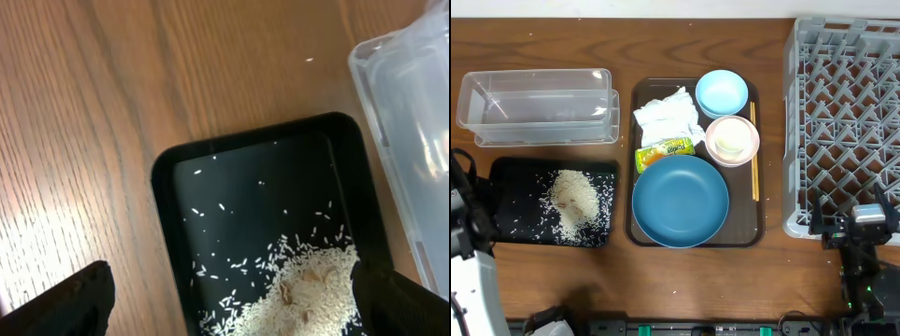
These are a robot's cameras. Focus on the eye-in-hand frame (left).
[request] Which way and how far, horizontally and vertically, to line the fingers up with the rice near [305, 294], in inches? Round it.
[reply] right 3, down 6
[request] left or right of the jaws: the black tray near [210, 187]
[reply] left
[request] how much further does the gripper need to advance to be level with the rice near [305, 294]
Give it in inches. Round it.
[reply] 5
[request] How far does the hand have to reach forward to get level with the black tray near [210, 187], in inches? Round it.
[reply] 7
